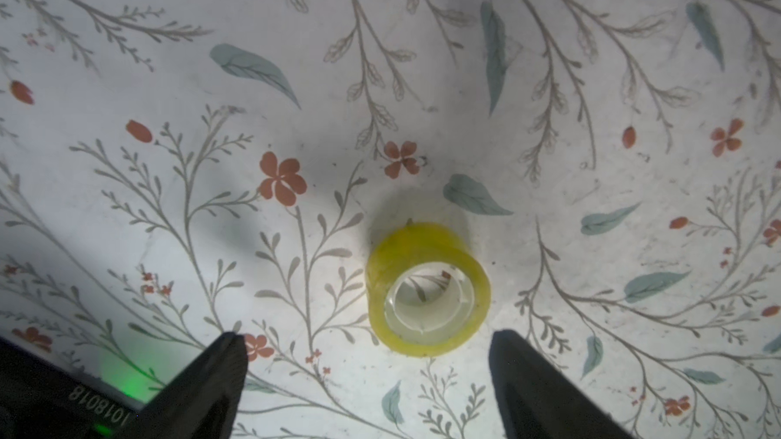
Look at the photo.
* **lateral gap from the fingertips to the yellow roll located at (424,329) (centimetres; positive means right):** 2.4
* **the yellow roll offset from fingertips along pointing direction (centimetres):** 1.8
